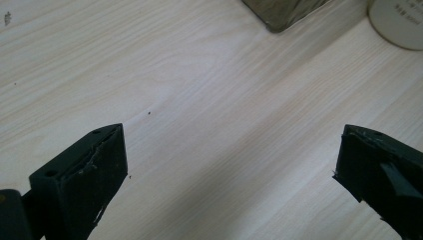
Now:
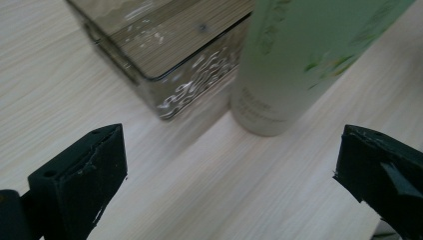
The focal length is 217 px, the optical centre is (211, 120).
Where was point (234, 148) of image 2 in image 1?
[355, 73]
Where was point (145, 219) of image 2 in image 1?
[258, 132]
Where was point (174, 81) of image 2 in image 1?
out of view
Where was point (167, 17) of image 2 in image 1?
out of view
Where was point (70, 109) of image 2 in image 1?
[167, 10]
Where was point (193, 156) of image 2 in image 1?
[308, 75]
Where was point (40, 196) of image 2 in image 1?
on the gripper
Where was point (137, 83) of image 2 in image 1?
out of view
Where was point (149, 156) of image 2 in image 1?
[258, 69]
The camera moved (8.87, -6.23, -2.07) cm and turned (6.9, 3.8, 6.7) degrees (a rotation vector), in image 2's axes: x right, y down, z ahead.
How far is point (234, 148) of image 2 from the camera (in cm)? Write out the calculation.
Same point in image 1: (355, 73)
Lens distortion: small
Corrected for the turn = (355, 73) rotated by (-6.9, -3.8, -6.7) degrees = (328, 86)
Shift in x = 328 - 234 = 94 px
Pixels from centre = 328 - 211 = 117 px
Depth = (focal length * move right - pixels from centre * move ahead) / shift = (217 * 8.87 - 117 * (-2.07)) / 94 = (1924.79 - (-242.19)) / 94 = 2166.98 / 94 = 23.1 cm
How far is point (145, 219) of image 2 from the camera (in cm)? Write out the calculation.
Same point in image 1: (258, 132)
Lens distortion: small
Corrected for the turn = (258, 132) rotated by (-6.9, -3.8, -6.7) degrees = (246, 153)
Shift in x = 246 - 145 = 101 px
Pixels from centre = 246 - 211 = 35 px
Depth = (focal length * move right - pixels from centre * move ahead) / shift = (217 * 8.87 - 35 * (-2.07)) / 101 = (1924.79 - (-72.45)) / 101 = 1997.24 / 101 = 19.8 cm
